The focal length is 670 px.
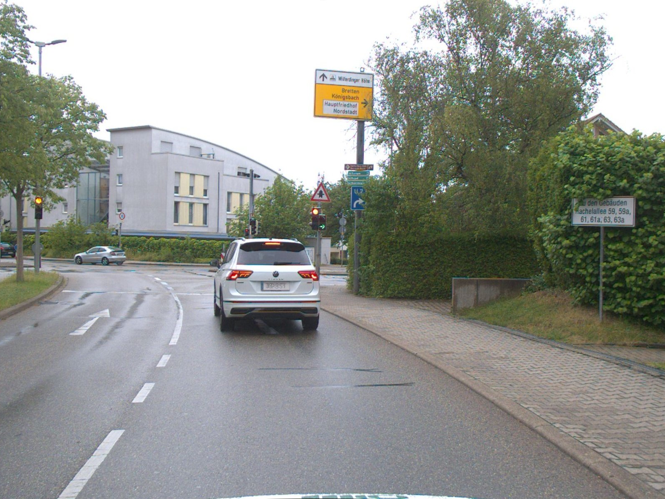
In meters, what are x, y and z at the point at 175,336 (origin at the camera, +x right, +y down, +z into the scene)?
(-2.75, 1.45, 11.71)

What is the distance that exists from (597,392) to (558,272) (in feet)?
20.2

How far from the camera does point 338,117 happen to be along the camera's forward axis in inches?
867

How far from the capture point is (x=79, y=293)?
20.4m

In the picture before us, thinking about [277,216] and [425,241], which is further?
[277,216]

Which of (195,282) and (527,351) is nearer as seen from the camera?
(527,351)

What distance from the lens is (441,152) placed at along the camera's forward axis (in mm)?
18425

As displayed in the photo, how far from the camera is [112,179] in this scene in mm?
70006

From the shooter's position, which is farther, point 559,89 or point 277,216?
point 277,216

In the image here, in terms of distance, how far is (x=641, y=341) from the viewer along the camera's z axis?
1003cm

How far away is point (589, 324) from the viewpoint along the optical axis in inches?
427

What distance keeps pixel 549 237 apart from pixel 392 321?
362cm

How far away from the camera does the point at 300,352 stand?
9950mm

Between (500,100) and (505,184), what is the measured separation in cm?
250

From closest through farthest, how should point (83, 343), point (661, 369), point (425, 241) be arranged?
point (661, 369) → point (83, 343) → point (425, 241)

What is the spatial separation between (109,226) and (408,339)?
64.2m

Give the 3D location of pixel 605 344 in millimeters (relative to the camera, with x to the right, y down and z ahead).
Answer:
(4013, 1335, 9945)

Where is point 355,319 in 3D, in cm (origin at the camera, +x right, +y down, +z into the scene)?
(48, 141, 1426)

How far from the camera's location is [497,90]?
18.0 metres

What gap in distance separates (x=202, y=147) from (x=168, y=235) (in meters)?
12.6

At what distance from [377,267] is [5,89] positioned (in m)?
11.0

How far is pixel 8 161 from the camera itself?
13832 mm

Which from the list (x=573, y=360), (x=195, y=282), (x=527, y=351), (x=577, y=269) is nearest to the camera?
(x=573, y=360)
